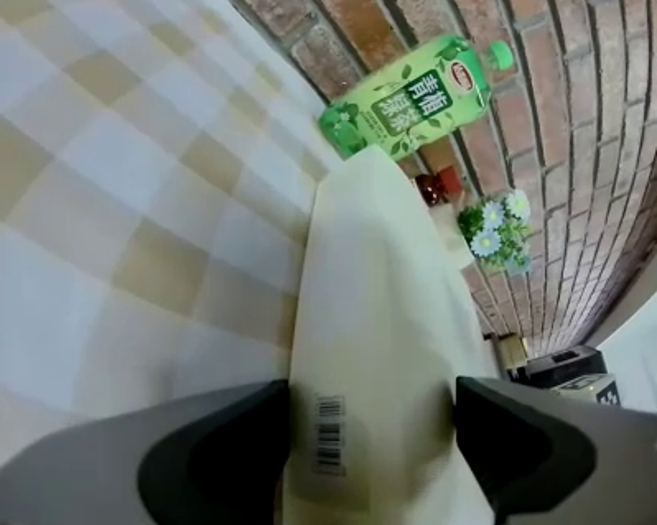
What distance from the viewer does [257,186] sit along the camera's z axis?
0.483ft

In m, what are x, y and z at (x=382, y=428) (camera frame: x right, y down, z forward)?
(0.014, 0.049, 0.064)

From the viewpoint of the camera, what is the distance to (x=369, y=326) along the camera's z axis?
0.278ft

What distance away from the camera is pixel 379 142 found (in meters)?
0.24

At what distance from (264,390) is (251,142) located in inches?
5.73

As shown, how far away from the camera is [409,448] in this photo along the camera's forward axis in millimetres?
62

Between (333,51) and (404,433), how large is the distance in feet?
1.08

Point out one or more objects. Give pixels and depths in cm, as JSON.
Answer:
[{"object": "folder", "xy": [379, 308], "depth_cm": 8.6}]

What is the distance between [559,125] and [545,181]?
0.374ft

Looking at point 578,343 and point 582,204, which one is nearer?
point 582,204

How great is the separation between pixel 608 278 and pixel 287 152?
1188 millimetres

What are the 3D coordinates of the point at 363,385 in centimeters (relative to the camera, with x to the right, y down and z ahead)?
(1.0, 4.0, 7.4)

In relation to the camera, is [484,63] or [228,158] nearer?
[228,158]

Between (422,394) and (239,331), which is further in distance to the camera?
(239,331)

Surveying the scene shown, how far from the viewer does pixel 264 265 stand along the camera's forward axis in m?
0.13

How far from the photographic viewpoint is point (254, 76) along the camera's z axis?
0.18 meters

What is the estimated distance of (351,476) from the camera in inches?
2.41

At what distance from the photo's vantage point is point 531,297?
69.2cm
